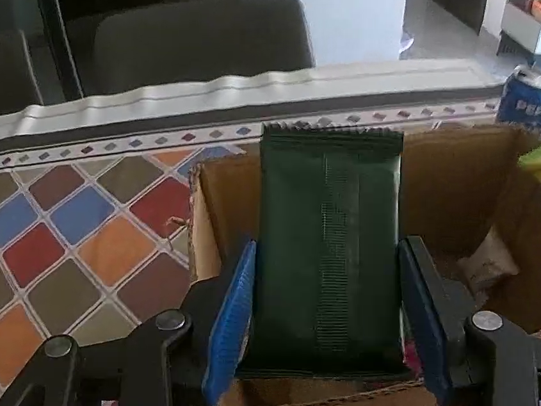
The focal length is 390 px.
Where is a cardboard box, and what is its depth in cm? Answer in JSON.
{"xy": [461, 180], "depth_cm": 27.6}
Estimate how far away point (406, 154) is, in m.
0.248
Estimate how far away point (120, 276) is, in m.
0.314
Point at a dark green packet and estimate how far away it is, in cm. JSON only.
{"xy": [326, 285], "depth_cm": 11.0}
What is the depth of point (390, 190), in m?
0.127
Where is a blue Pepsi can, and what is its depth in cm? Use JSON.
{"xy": [525, 102], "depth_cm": 40.5}
